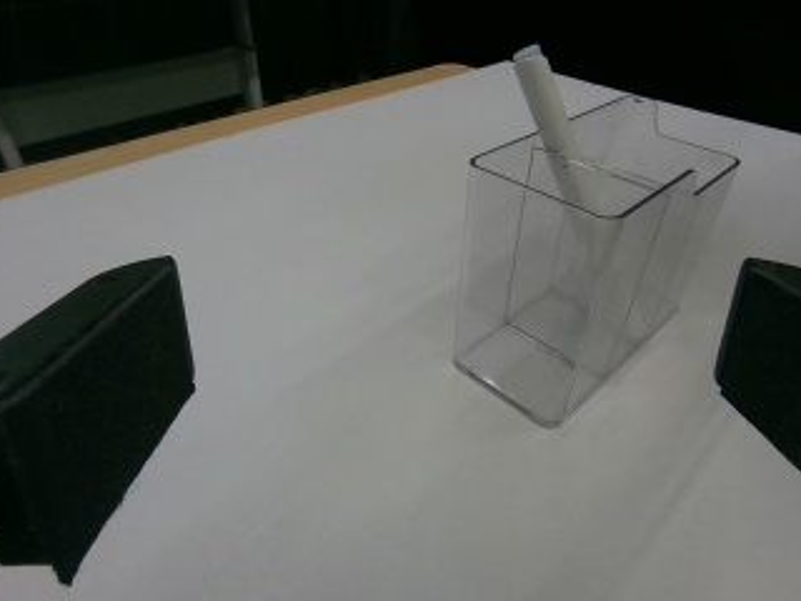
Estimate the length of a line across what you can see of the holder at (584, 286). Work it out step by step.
Physical size ≈ 15.9 cm
Opposite edges: (501, 397), (633, 96)
Size in the image = √((633 - 501)² + (397 - 96)²) = 329 px
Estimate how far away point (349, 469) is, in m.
0.216
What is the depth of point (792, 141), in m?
0.516
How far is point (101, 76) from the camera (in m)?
1.539
